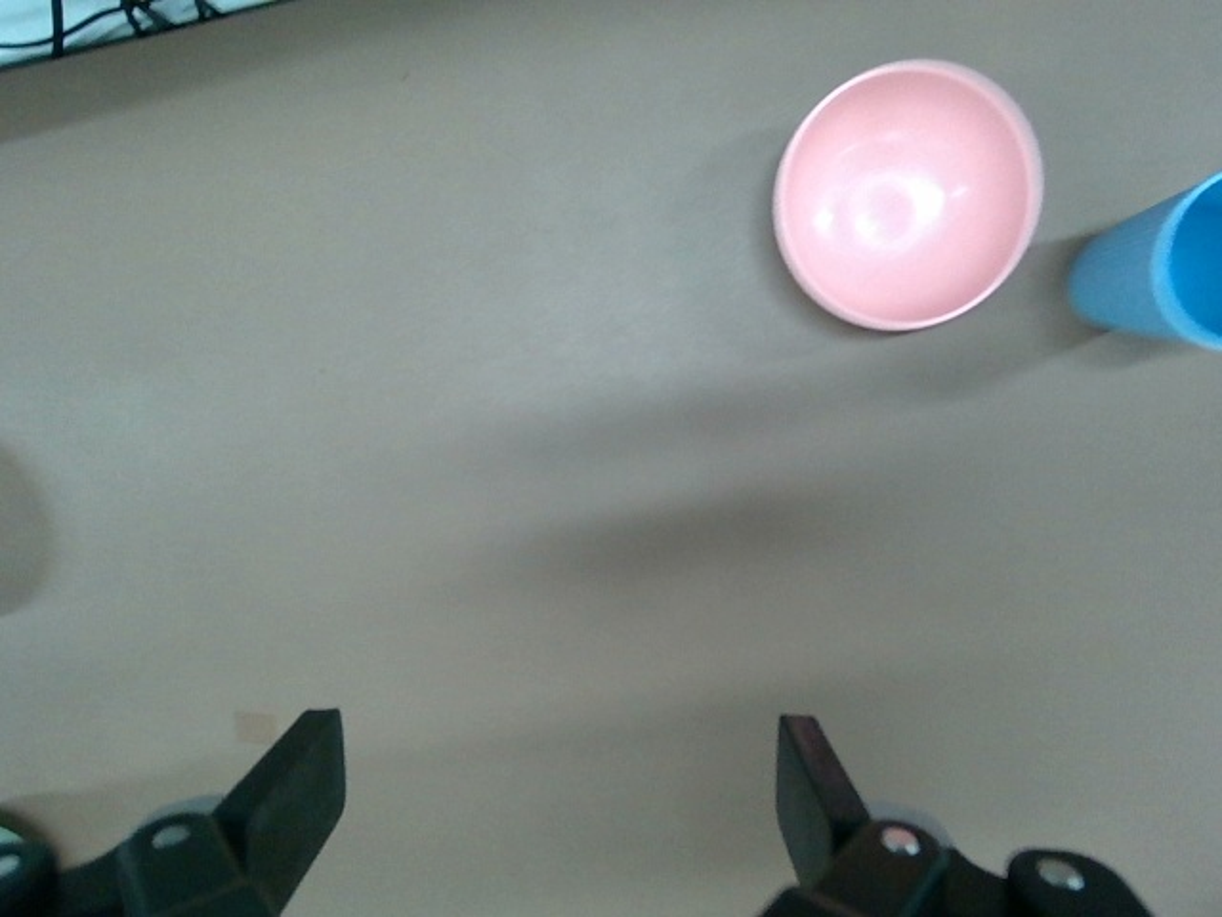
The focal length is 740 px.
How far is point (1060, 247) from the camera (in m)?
0.44
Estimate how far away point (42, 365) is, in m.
0.49
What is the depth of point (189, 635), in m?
0.52
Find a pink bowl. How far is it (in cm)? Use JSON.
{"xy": [909, 180], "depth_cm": 42.3}
